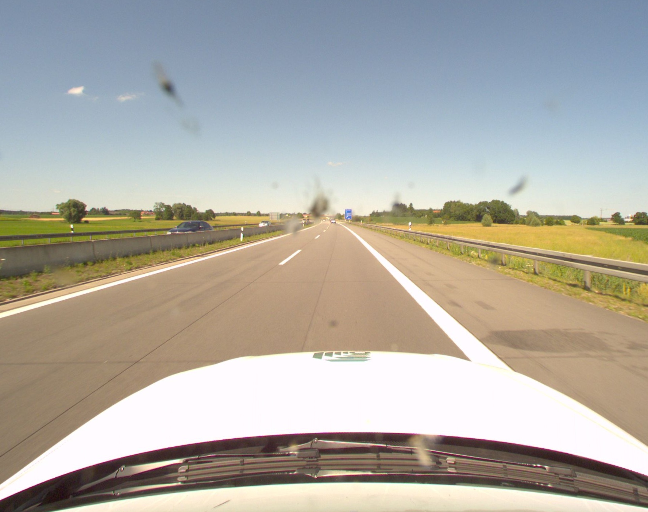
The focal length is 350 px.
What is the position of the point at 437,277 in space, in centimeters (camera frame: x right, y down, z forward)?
(293, 53, 907)

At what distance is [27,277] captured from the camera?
917 centimetres

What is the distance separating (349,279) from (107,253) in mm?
9000

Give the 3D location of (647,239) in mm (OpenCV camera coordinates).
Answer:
(61978, -3092, 65457)

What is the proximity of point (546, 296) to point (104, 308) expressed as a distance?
813 cm

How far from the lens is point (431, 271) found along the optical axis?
10.1 meters

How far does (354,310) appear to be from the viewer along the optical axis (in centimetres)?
602

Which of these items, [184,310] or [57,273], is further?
[57,273]

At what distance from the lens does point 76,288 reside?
353 inches

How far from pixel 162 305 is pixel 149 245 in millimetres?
9725

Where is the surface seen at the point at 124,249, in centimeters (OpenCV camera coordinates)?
(-749, -27, 1369)

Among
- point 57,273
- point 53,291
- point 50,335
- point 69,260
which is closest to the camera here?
point 50,335

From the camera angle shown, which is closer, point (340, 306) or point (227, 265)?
point (340, 306)

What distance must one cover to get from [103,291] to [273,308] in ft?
14.7

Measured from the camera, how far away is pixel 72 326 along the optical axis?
5.55m

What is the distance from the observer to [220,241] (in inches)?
916

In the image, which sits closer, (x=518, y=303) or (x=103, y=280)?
(x=518, y=303)

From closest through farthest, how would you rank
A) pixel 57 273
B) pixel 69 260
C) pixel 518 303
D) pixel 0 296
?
1. pixel 518 303
2. pixel 0 296
3. pixel 57 273
4. pixel 69 260

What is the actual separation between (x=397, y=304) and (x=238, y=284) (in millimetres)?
4104

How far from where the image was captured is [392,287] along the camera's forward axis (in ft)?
25.8

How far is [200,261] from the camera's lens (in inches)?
561

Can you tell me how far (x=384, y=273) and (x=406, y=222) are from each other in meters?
16.5

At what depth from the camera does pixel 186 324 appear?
5442 mm
